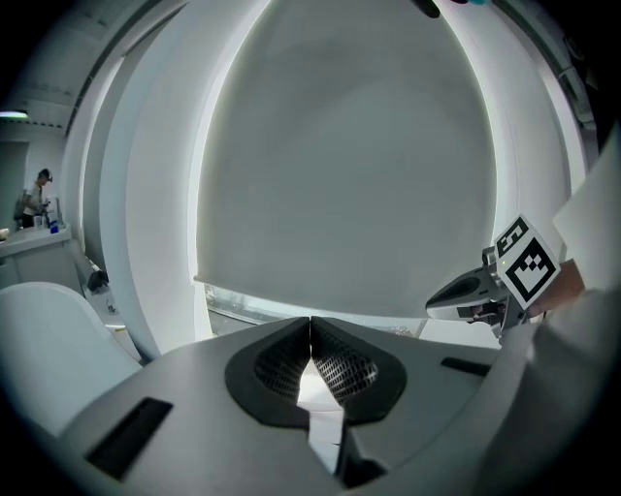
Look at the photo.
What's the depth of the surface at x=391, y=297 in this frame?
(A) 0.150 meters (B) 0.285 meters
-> (B) 0.285 meters
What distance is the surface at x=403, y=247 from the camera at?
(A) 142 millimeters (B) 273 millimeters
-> (B) 273 millimeters
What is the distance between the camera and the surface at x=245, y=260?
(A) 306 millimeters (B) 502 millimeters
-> (A) 306 millimeters
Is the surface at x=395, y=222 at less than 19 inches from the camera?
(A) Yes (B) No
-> (A) Yes
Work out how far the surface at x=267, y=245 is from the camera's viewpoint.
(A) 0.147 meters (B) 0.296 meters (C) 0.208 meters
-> (B) 0.296 meters
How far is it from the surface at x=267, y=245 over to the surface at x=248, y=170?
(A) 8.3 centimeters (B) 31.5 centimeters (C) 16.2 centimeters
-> (C) 16.2 centimeters
